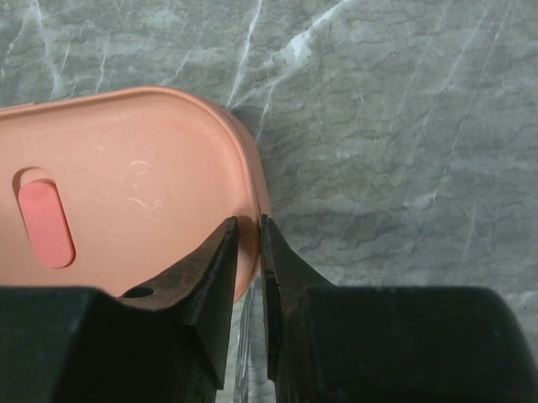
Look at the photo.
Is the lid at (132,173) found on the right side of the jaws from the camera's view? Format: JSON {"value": false}
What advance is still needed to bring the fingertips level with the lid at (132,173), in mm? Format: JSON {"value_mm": 15}
